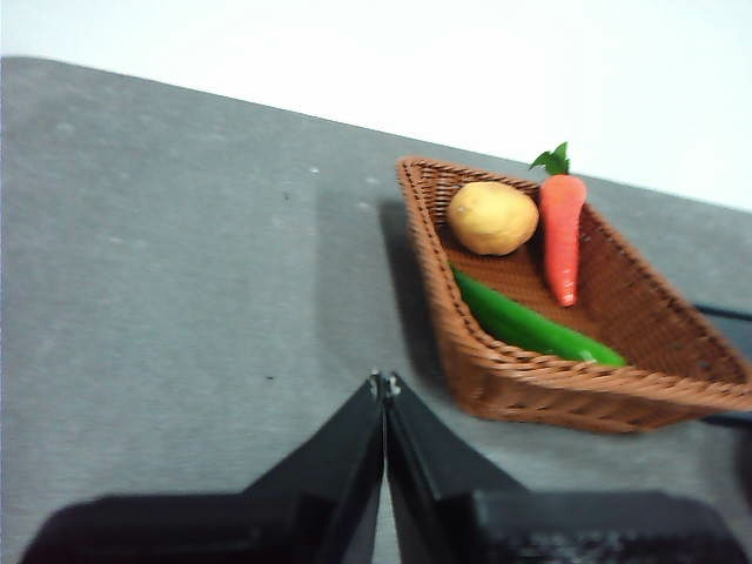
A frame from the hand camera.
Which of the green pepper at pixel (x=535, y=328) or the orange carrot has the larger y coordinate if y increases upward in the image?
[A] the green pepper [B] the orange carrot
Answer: B
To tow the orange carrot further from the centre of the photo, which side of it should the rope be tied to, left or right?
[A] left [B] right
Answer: B
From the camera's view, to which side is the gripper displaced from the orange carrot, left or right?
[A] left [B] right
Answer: A
